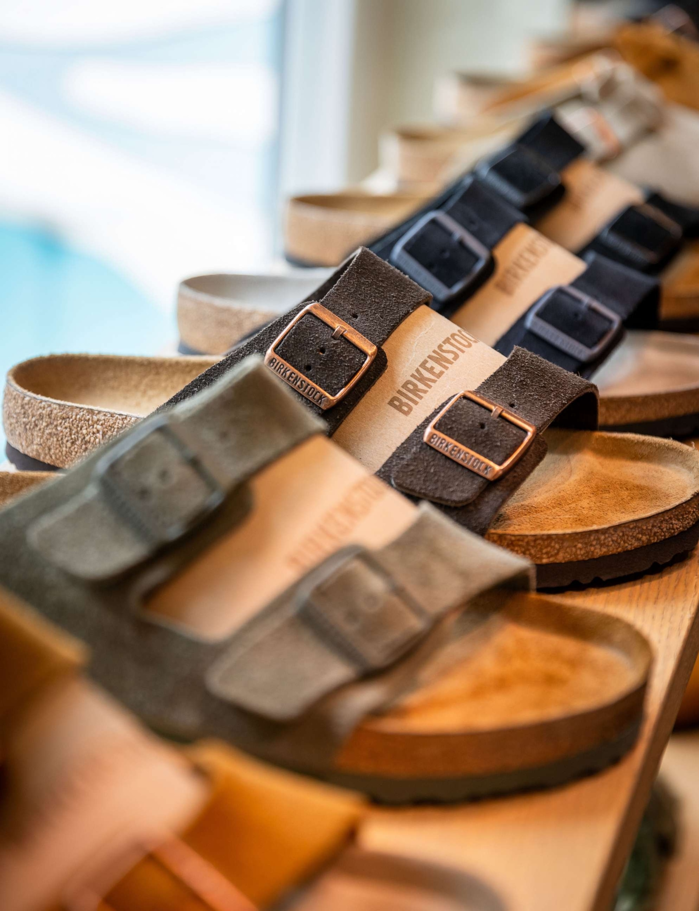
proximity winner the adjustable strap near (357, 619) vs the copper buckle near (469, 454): The adjustable strap
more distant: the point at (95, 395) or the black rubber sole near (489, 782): The point at (95, 395)
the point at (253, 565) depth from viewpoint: 47.6 cm
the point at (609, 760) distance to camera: 46.4 cm
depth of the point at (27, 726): 41.4 cm
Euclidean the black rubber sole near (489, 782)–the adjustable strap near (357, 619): 6.2 cm
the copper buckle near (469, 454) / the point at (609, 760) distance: 13.7 cm
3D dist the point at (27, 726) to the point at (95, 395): 28.1 cm
